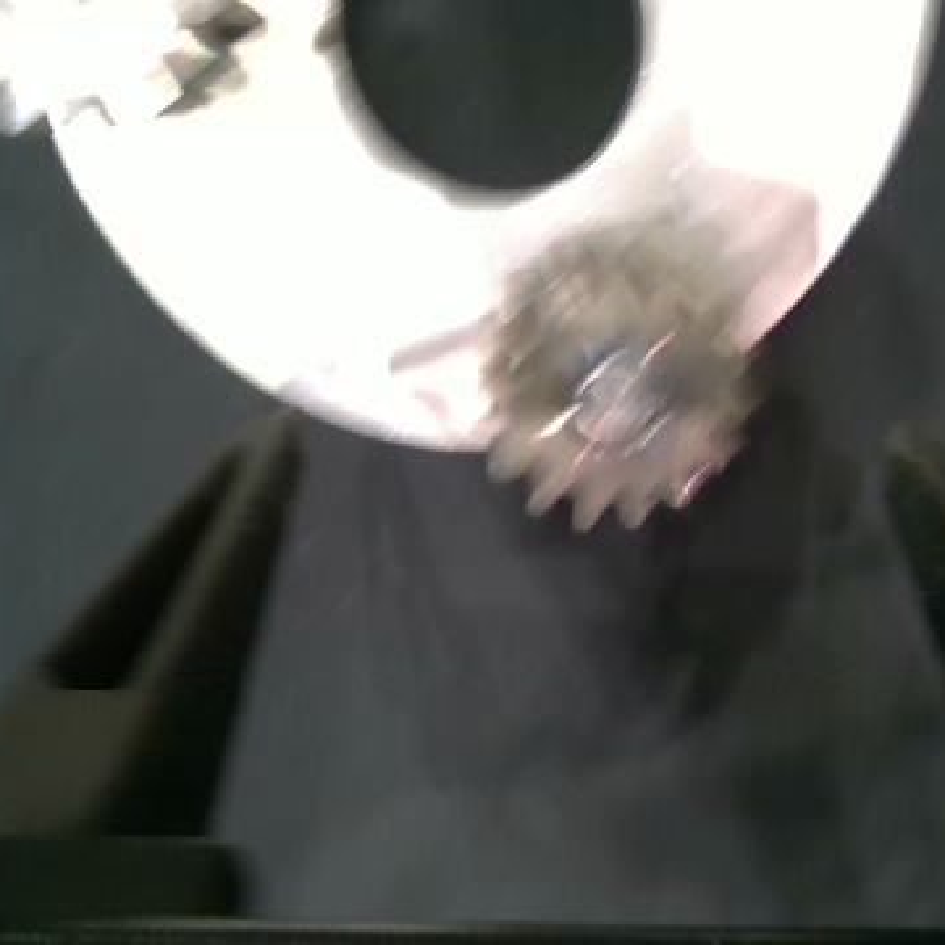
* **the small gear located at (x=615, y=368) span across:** 3.5 cm
